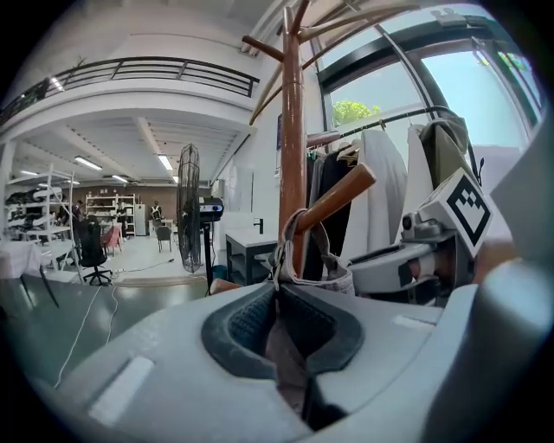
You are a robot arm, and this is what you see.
**How far from the camera would you say the rack near x=293, y=130 is? Tell me briefly.**
Roughly 0.141 m from the viewpoint.

**Point x=383, y=267 or point x=361, y=156, which one's closer? Tell me briefly.**
Pretty sure it's point x=383, y=267.

**Of point x=170, y=195 and point x=374, y=200, which has the smaller depth? Tell me briefly.**
Going with point x=374, y=200.

**is point x=219, y=160 nearer to camera compared to point x=273, y=188
(Y/N)**
N.

**I'd like the distance from the camera to point x=170, y=283. Tell me briefly.**
Roughly 1.644 m from the viewpoint.

